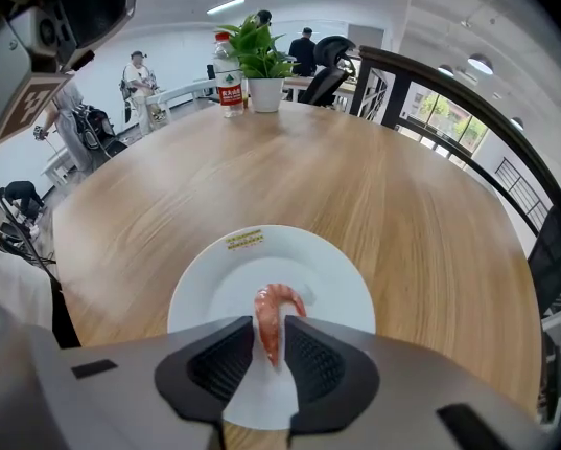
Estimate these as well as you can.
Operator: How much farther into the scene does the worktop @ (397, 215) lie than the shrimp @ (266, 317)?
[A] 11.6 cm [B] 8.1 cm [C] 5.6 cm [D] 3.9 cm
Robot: [B] 8.1 cm
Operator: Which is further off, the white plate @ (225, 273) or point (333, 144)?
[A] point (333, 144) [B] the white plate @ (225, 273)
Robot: [A] point (333, 144)
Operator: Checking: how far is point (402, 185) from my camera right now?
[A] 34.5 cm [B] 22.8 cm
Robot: [B] 22.8 cm
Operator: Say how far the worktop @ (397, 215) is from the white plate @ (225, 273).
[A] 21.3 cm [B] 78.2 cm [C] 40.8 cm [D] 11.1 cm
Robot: [A] 21.3 cm
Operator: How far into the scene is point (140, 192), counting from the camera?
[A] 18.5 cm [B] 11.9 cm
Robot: [A] 18.5 cm
